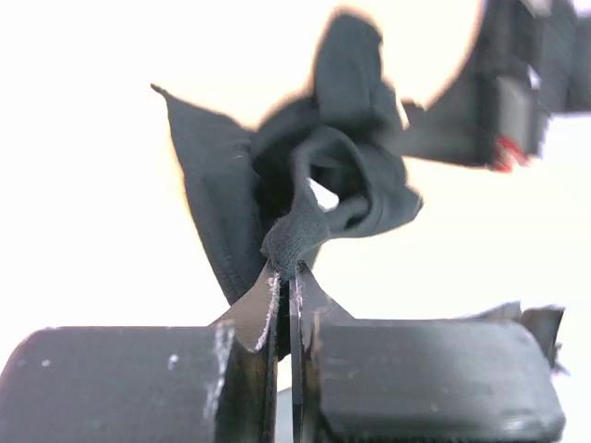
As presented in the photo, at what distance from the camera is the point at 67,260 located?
363mm

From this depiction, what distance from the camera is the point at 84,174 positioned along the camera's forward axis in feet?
1.252

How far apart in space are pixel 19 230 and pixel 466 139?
39.8 centimetres

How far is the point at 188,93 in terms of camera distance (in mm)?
439

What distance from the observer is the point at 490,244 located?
0.601 m

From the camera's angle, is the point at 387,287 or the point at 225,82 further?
the point at 387,287

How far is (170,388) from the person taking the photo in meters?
0.030

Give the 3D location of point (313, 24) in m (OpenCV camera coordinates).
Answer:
(0.026, -0.285, 0.527)

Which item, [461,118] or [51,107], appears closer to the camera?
[461,118]

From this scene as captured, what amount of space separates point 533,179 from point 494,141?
1.938ft

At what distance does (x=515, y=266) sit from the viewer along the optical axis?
0.619 metres

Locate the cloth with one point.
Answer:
(305, 185)

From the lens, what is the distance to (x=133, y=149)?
405mm

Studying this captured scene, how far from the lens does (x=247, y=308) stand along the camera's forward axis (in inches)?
3.71

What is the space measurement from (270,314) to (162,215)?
34.6cm

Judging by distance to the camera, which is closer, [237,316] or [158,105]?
[237,316]

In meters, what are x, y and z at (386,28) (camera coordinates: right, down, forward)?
(0.145, -0.310, 0.581)

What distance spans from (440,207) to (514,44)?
0.427 meters
